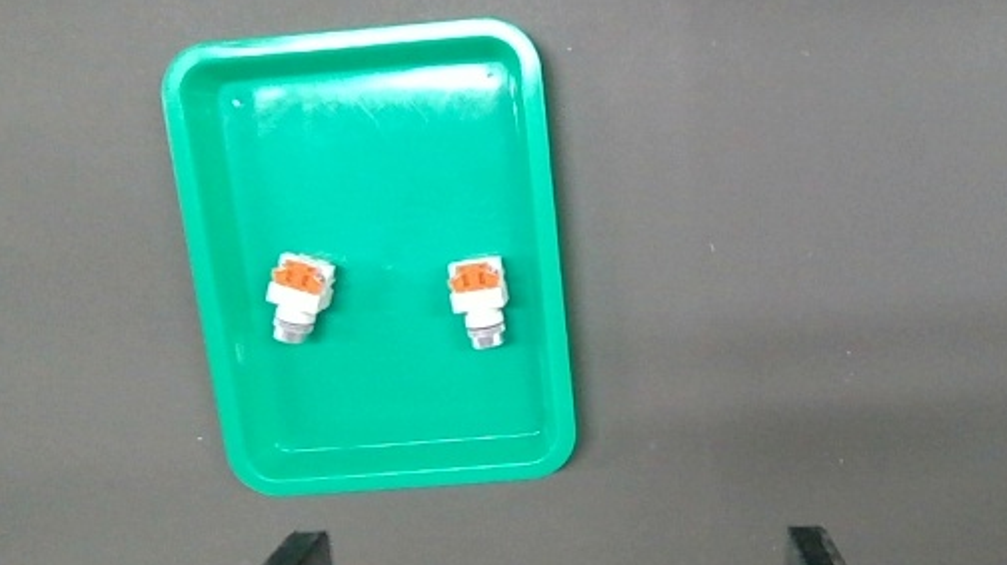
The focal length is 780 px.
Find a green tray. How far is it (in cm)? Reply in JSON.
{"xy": [380, 150], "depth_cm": 56.5}
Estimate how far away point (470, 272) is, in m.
0.554
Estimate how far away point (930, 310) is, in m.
0.581
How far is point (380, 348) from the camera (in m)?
0.592
